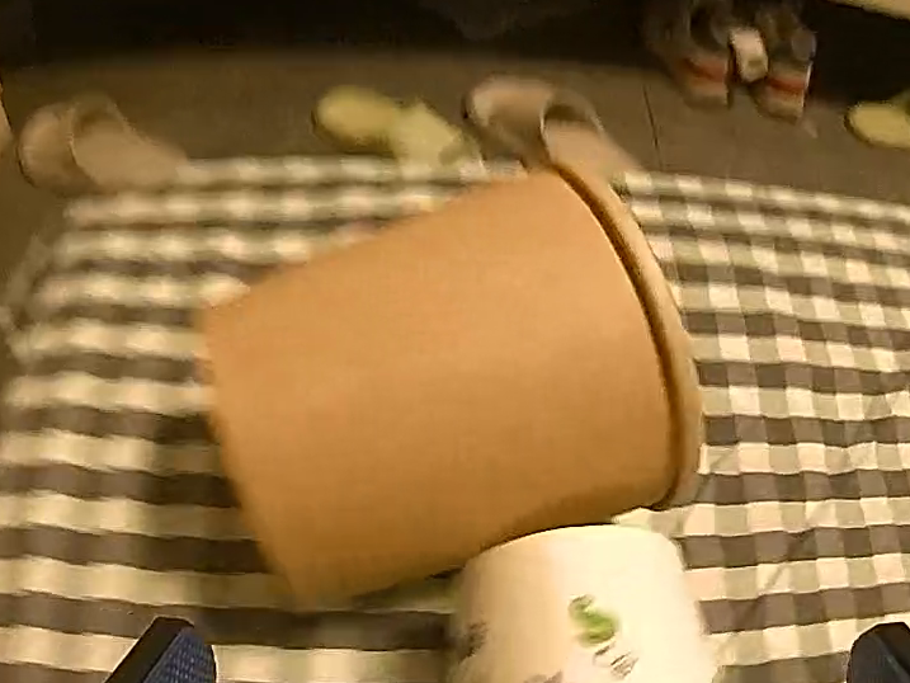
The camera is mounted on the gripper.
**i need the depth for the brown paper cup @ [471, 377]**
About 14.1 centimetres.

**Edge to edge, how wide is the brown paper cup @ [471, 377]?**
Maybe 8.8 centimetres.

